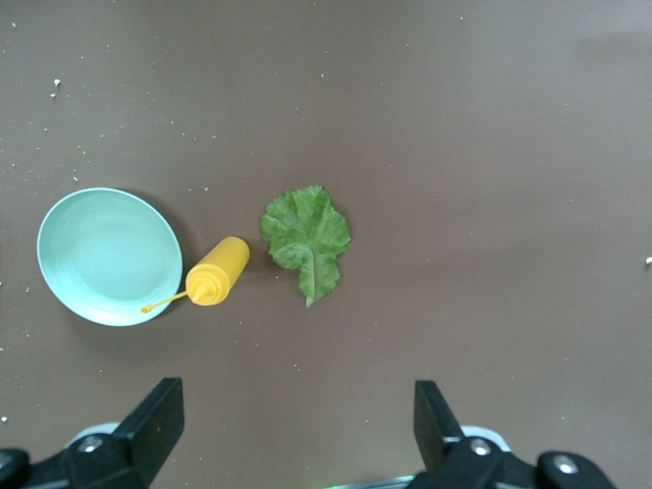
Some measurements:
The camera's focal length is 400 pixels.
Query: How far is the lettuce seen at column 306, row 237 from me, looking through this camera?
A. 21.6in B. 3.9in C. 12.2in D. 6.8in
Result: A
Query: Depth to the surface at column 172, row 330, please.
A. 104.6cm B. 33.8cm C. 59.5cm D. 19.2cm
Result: C
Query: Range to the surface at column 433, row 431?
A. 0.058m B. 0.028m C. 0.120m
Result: C
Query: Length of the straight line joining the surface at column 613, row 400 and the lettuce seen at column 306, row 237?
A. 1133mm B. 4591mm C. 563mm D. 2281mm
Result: C
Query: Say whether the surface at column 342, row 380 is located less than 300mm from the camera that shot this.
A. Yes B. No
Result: B
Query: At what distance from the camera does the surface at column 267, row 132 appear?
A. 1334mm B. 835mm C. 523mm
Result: C
